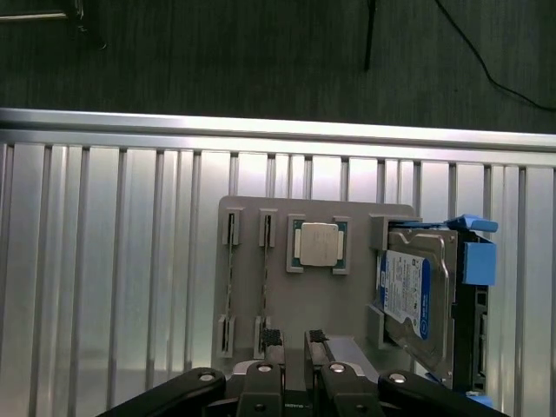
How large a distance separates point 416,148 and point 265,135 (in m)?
0.167

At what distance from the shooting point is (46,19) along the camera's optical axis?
3.598ft

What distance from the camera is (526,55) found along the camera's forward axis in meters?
1.267

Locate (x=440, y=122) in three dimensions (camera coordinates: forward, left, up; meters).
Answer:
(1.238, -0.593, 0.326)

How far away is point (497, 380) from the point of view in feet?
1.216

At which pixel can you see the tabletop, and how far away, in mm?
(105, 261), 361 mm

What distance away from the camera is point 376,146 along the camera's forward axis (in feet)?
1.226

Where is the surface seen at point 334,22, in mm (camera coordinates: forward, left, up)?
(1242, -211, 697)

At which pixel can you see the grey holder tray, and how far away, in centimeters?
(253,213), 35.9 centimeters

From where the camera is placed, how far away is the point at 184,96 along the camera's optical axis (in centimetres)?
119.8

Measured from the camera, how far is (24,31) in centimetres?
119.7

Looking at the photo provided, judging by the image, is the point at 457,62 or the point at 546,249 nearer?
the point at 546,249

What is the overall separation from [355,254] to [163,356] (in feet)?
0.752

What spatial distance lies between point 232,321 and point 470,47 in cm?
140.0

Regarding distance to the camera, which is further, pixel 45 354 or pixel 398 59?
pixel 398 59

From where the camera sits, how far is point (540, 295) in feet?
1.228

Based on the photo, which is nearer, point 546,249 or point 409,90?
point 546,249

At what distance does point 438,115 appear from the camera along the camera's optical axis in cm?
123.9

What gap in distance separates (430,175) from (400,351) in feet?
0.632
